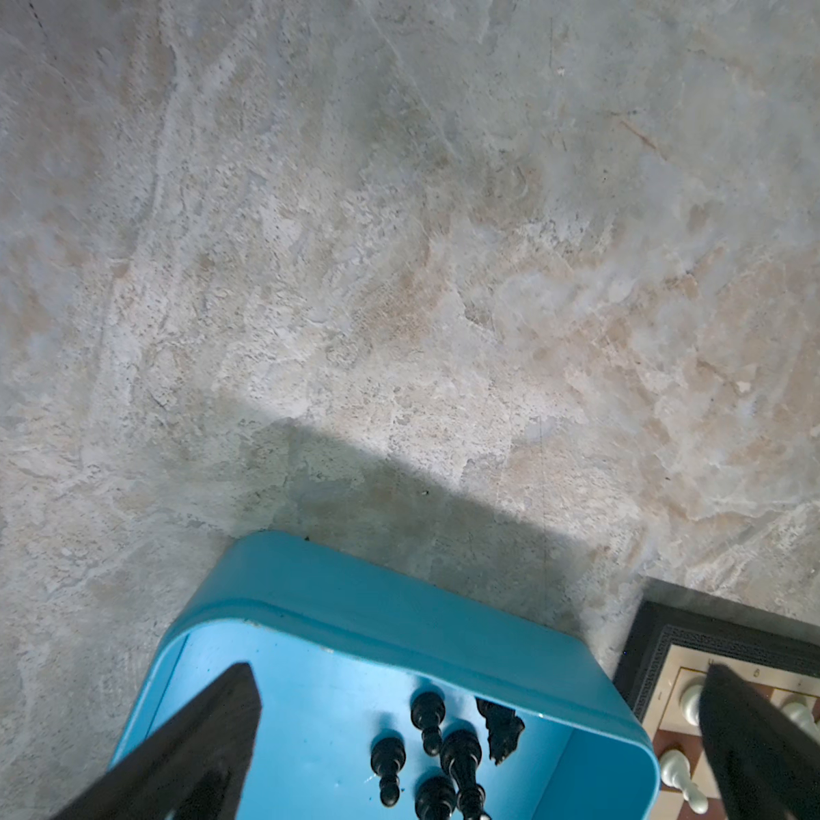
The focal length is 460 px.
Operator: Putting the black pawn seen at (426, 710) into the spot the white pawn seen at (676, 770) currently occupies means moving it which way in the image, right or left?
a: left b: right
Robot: b
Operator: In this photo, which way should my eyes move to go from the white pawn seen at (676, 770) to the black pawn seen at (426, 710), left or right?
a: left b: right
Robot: a
